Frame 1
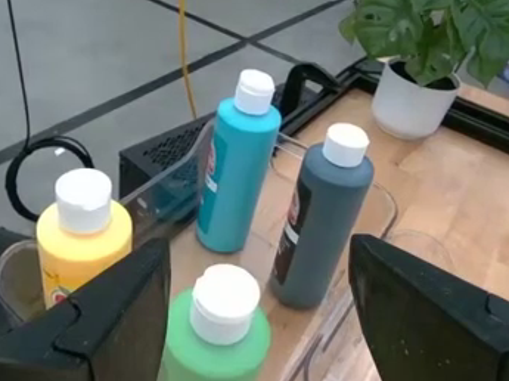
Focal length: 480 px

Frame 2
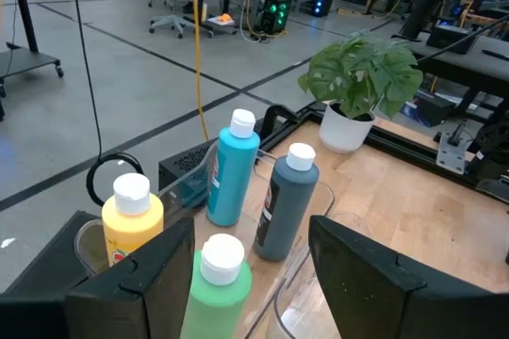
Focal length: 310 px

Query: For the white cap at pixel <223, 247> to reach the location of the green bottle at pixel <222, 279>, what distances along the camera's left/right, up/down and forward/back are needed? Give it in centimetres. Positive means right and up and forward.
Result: (-0.1, -2.0, +0.0)
